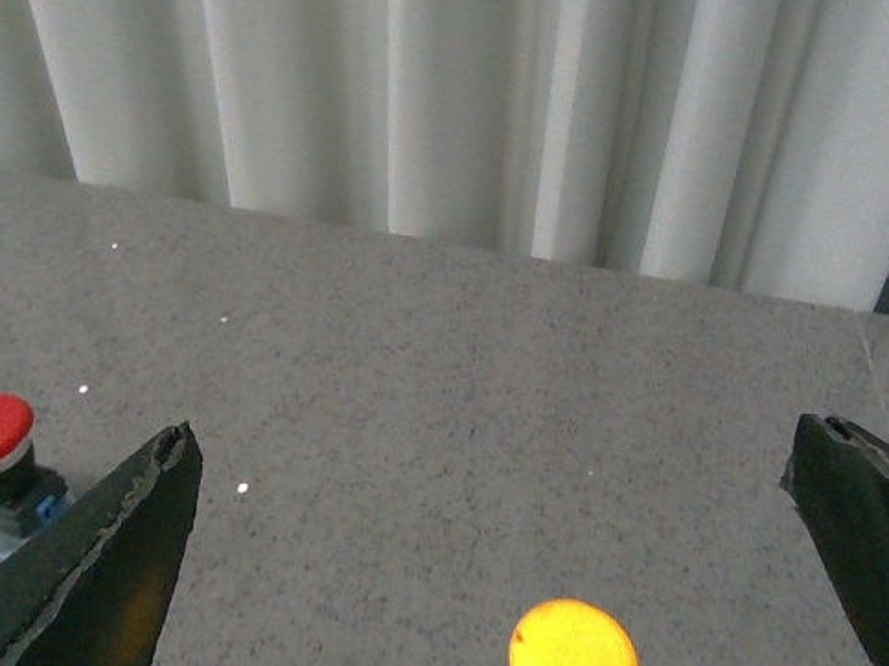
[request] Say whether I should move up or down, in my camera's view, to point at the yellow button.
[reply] Move the hand down.
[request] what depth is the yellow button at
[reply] It's 8.6 in away.
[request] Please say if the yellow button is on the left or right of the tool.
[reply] I'd say right.
